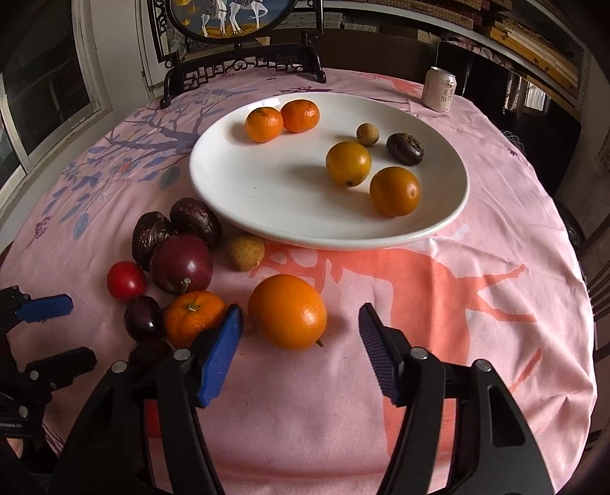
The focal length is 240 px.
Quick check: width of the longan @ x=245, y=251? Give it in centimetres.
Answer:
2.3 centimetres
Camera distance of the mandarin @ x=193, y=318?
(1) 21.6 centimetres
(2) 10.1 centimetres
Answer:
(2)
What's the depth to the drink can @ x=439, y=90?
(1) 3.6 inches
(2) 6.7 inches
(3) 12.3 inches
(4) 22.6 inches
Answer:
(3)
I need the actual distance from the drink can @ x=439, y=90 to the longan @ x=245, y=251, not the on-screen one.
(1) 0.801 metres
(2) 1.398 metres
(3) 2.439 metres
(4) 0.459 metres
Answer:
(4)
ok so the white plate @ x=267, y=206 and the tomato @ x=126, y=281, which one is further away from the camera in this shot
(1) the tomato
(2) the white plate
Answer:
(2)
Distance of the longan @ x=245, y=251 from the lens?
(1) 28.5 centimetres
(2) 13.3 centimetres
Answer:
(2)
